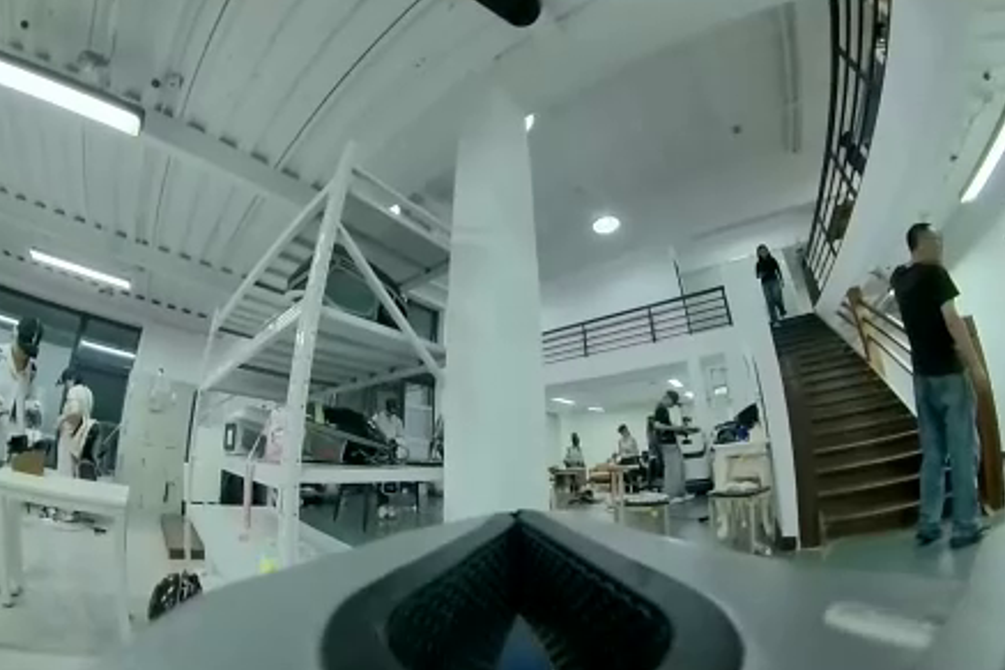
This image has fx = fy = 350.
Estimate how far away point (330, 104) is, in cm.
176.7
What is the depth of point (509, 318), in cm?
105.8
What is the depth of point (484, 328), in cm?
101.7
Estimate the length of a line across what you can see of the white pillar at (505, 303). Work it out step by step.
Real span ≈ 30.2 cm
Opposite edges: (446, 305), (538, 303)
Span in pixels = √((538 − 446)² + (305 − 303)²) = 92 px
